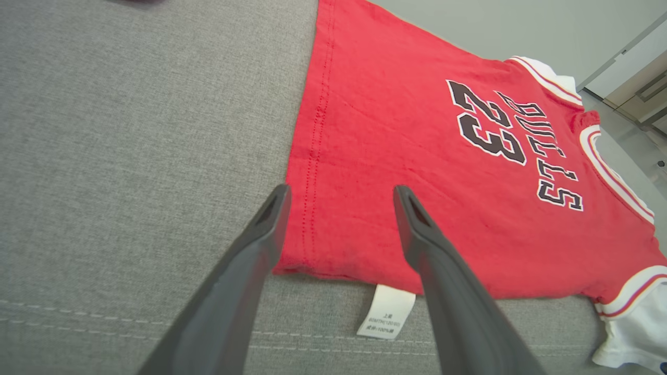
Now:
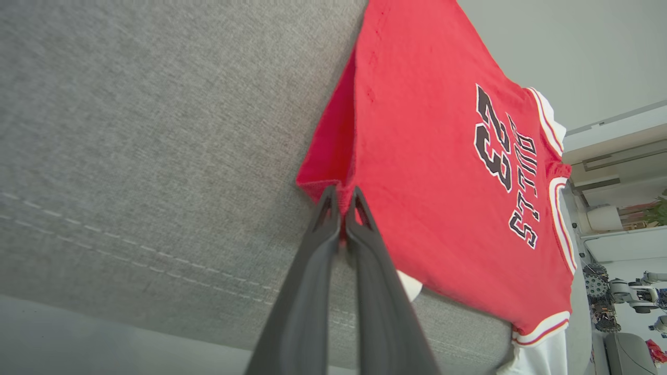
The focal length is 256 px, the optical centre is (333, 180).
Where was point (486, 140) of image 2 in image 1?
[476, 126]
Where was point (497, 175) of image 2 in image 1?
[501, 153]
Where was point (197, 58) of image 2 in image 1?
[182, 167]
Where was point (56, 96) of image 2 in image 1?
[94, 230]
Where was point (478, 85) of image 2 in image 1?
[449, 80]
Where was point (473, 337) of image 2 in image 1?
[546, 329]
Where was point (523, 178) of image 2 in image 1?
[539, 144]
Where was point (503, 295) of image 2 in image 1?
[560, 273]
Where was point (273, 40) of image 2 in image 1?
[237, 130]
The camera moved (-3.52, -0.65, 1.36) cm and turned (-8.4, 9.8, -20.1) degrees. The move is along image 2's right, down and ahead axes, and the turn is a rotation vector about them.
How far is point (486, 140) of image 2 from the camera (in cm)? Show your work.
Match in image 1: (476, 126)
Lens distortion: small
Without the rotation = (476, 126) rotated by (8.4, -9.8, 20.1) degrees = (442, 135)
Shift in x = 442 - 486 = -44 px
Pixels from centre = 442 - 333 = 109 px
Depth = (focal length * move right - pixels from centre * move ahead) / shift = (256 * (-3.52) - 109 * 1.36) / (-44) = (-901.12 - 148.24) / (-44) = -1049.36 / (-44) = 23.8 cm
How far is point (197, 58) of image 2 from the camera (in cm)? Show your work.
Match in image 1: (182, 167)
Lens distortion: small
Without the rotation = (182, 167) rotated by (8.4, -9.8, 20.1) degrees = (133, 57)
Shift in x = 133 - 197 = -64 px
Pixels from centre = 133 - 333 = -200 px
Depth = (focal length * move right - pixels from centre * move ahead) / shift = (256 * (-3.52) - (-200) * 1.36) / (-64) = (-901.12 - (-272)) / (-64) = -629.12 / (-64) = 9.8 cm
